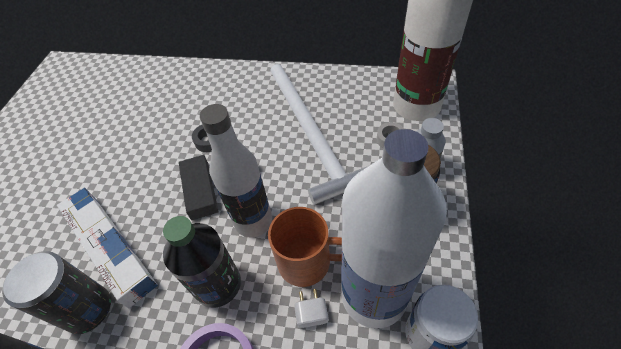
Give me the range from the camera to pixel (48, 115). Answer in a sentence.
The camera is separated from pixel (48, 115) by 76.6 cm.
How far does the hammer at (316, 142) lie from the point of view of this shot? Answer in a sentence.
The hammer at (316, 142) lies at roughly 65.2 cm from the camera.
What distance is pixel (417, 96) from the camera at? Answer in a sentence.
Pixel (417, 96) is at a depth of 65.2 cm.
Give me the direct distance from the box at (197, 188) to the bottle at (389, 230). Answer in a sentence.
The straight-line distance between the box at (197, 188) and the bottle at (389, 230) is 38.9 cm.
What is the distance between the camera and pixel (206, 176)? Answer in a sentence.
Seen from the camera, pixel (206, 176) lies at a depth of 62.0 cm.
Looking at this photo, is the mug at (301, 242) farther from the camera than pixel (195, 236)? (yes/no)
Yes
